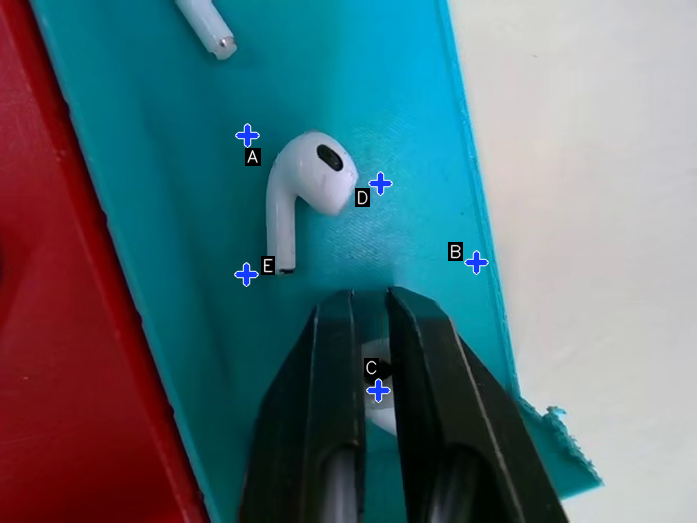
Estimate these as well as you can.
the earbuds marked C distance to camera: 9 centimeters
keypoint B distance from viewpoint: 11 centimeters
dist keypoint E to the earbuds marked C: 4 centimeters
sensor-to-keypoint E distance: 10 centimeters
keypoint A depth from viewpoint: 9 centimeters
